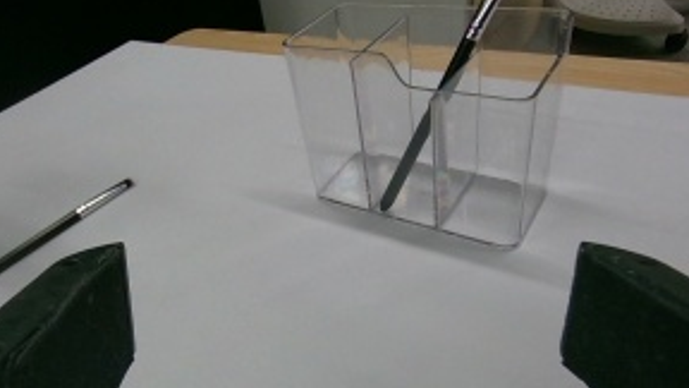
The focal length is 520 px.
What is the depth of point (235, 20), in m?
1.59
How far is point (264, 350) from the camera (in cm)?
24.8
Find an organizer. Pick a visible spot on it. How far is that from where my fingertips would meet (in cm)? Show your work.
Where the fingertips would meet: at (341, 274), depth ≈ 11.2 cm
Organizer: at (369, 53), depth ≈ 23.8 cm
Ahead = object depth − fingertip depth = 23.8 − 11.2 = 12.6 cm
Right of the fingertips ≈ 2.3 cm
Down from the fingertips ≈ -9.2 cm
Distance = √(ahead² + right² + down²) = √(12.6² + 2.3² + (-9.2)²) = 15.8 cm
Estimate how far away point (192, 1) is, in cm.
156.9
